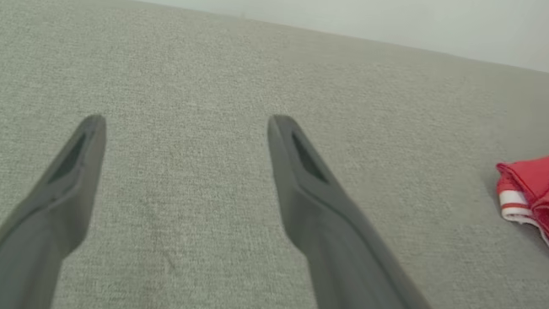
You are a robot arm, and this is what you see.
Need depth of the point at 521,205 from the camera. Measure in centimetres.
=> About 30.6 centimetres.
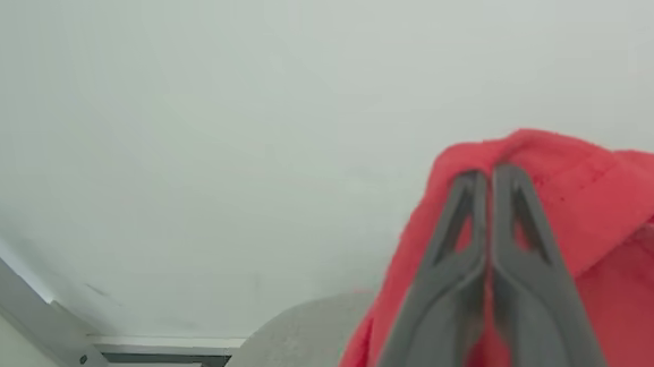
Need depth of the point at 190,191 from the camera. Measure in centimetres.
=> About 69.0 centimetres.
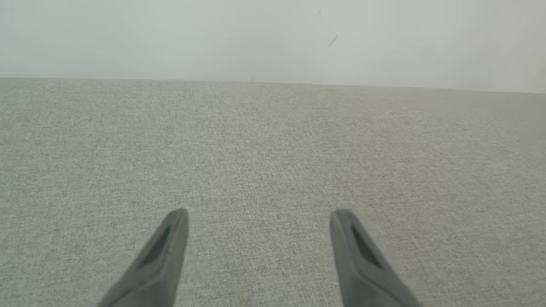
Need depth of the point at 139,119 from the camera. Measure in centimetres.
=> About 27.4 centimetres.
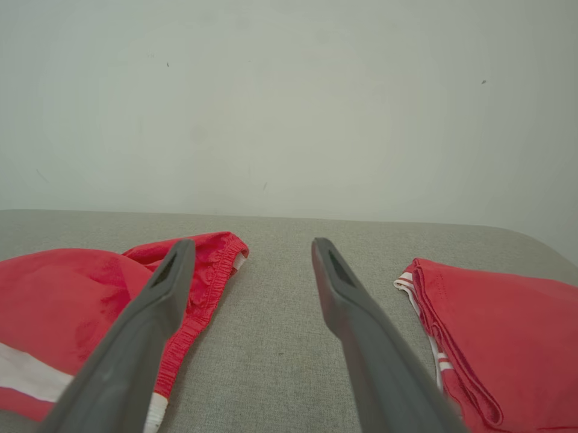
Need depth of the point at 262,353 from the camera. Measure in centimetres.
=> About 23.9 centimetres.
